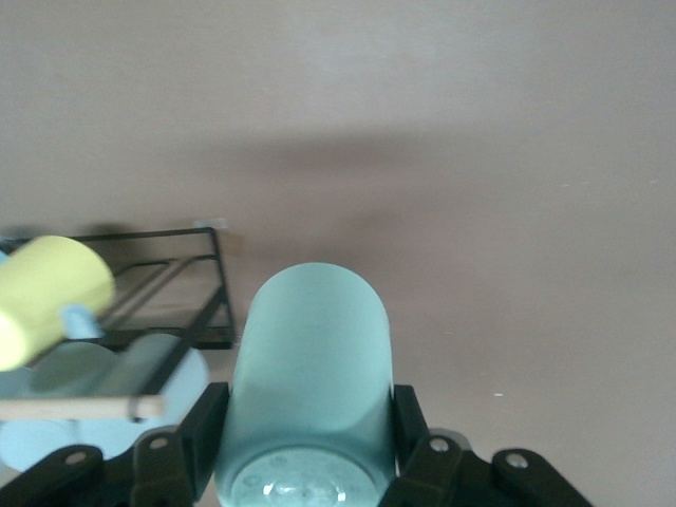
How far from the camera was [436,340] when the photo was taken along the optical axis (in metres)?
0.431

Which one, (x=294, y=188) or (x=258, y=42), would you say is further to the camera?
(x=294, y=188)

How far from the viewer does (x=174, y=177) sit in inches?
14.88

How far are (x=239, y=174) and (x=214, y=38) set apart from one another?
0.370 feet

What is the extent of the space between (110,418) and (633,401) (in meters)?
0.512

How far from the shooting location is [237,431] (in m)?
0.123

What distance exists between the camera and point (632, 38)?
32.0 centimetres

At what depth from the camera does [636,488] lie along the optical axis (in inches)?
19.60

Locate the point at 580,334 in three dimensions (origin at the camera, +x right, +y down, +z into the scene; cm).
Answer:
(24.9, 8.2, 42.1)

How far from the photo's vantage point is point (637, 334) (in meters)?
0.418

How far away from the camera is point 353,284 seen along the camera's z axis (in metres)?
0.182

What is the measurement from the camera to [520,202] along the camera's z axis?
14.67 inches

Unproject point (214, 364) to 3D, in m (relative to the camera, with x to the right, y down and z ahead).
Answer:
(-0.140, 0.122, 0.454)

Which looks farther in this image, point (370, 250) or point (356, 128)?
point (370, 250)

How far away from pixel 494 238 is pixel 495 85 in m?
0.136

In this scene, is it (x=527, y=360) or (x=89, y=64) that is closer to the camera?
(x=89, y=64)

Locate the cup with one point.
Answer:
[312,370]

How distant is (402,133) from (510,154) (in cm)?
9.7
